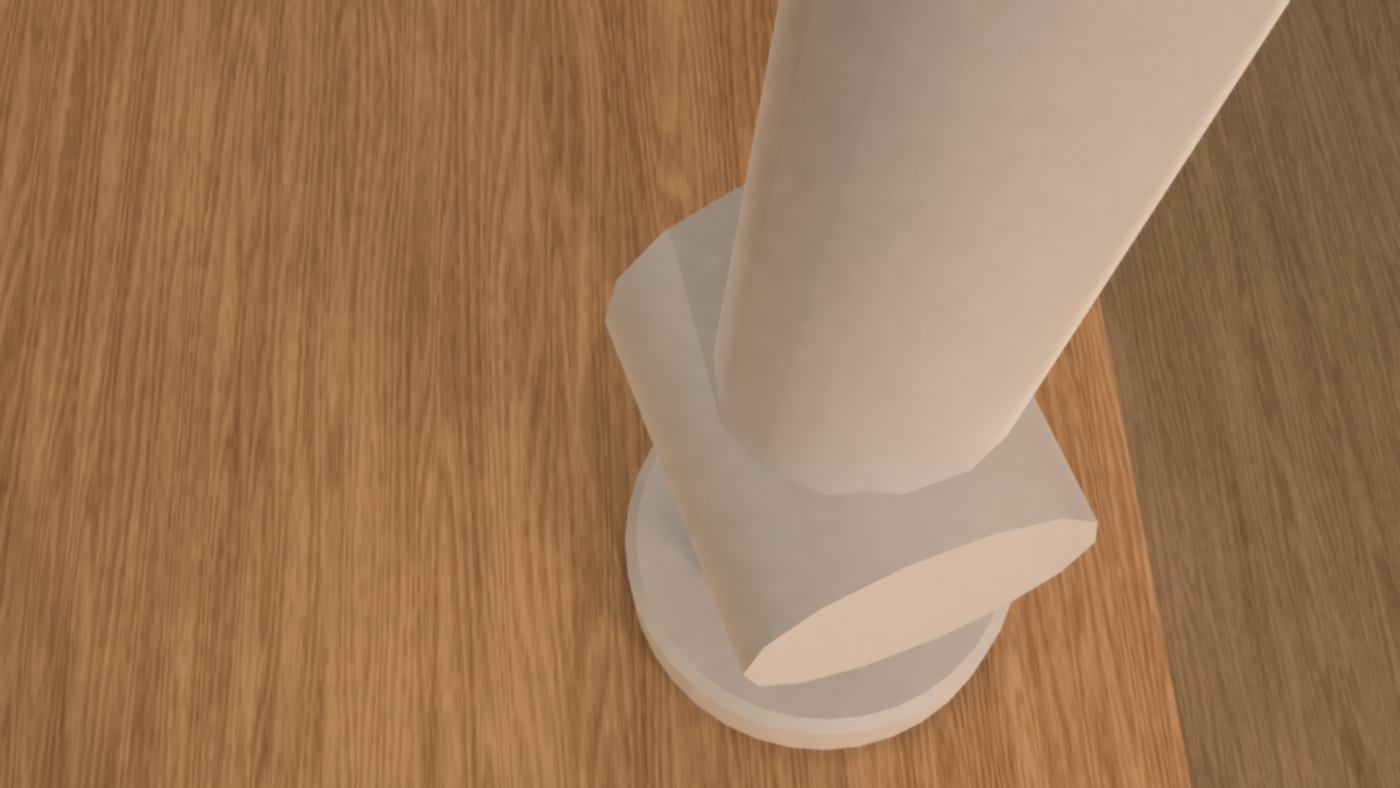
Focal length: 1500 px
Depth reading at the surface at [1185, 598]?
(A) 72.3 centimeters
(B) 307.6 centimeters
(C) 149.1 centimeters
(C) 149.1 centimeters
What is the Euclidean distance between the surface at [839, 629] and the surface at [168, 326]?
(A) 31.5 centimeters
(B) 22.3 centimeters
(A) 31.5 centimeters
Can you tell how far the surface at [657, 527] is from the camera?
(A) 160.5 centimeters
(B) 49.7 centimeters
(C) 89.3 centimeters
(D) 288.5 centimeters
(B) 49.7 centimeters
Give the depth of the surface at [922, 524] relative to the camera.
(A) 57.5 centimeters
(B) 34.8 centimeters
(C) 95.1 centimeters
(B) 34.8 centimeters
depth from camera for the surface at [850, 286]
(A) 6.2 centimeters
(B) 13.1 centimeters
(C) 3.0 centimeters
(D) 27.6 centimeters
(D) 27.6 centimeters
